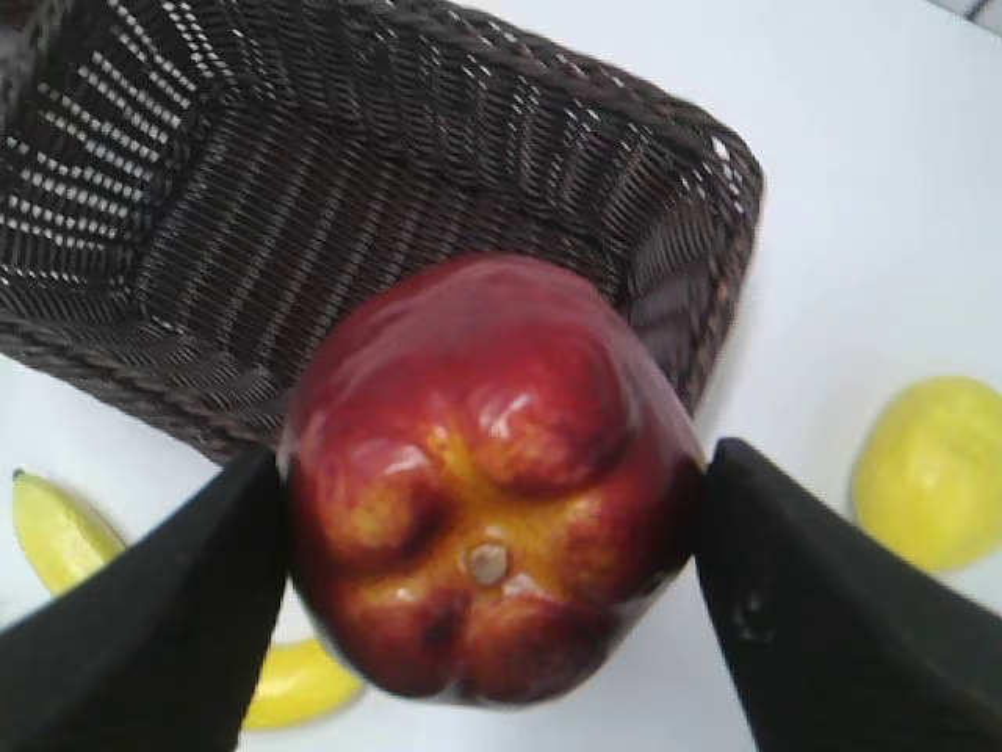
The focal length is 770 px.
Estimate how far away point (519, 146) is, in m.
0.33
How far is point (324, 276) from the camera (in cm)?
37.4
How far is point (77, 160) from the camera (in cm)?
34.6
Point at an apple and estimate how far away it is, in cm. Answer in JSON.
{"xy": [493, 488], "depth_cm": 9.5}
